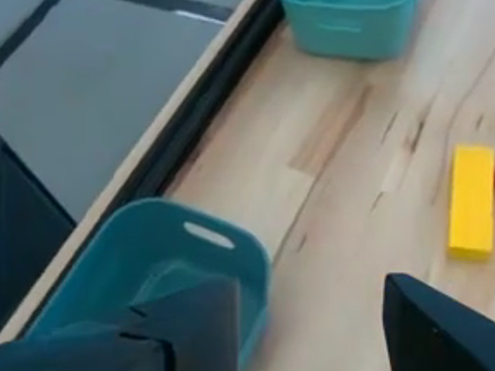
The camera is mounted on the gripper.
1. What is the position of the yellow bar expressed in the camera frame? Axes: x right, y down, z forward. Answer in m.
(0.136, -0.025, 0.354)
